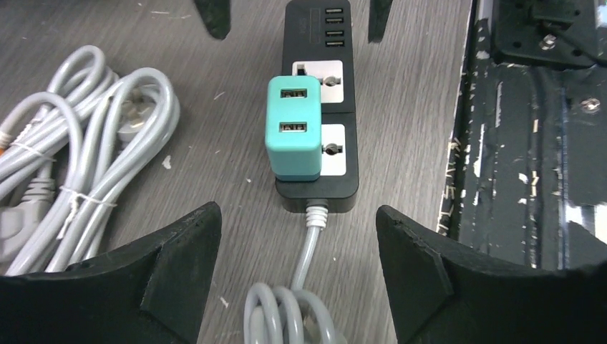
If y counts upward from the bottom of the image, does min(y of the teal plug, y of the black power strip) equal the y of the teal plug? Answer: yes
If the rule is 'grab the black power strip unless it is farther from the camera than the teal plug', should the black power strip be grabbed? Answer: no
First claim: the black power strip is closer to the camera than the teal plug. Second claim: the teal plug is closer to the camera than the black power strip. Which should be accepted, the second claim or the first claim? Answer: the second claim
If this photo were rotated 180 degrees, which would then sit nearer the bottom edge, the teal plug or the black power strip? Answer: the black power strip
